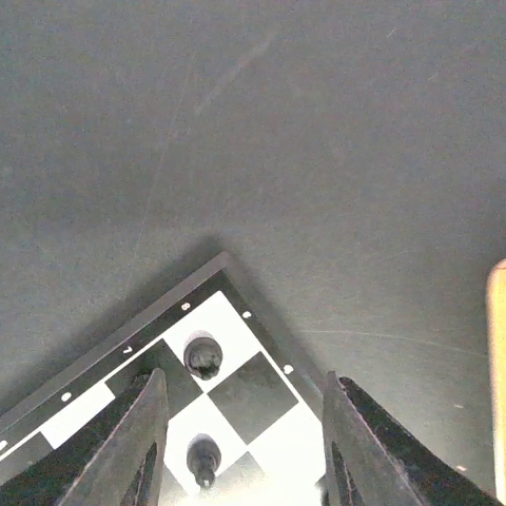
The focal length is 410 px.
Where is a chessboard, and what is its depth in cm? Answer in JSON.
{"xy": [257, 408], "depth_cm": 18.6}
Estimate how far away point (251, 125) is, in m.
0.212
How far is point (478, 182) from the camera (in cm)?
22.9
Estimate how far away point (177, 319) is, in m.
0.184
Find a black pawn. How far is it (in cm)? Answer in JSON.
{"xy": [203, 458], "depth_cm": 17.6}
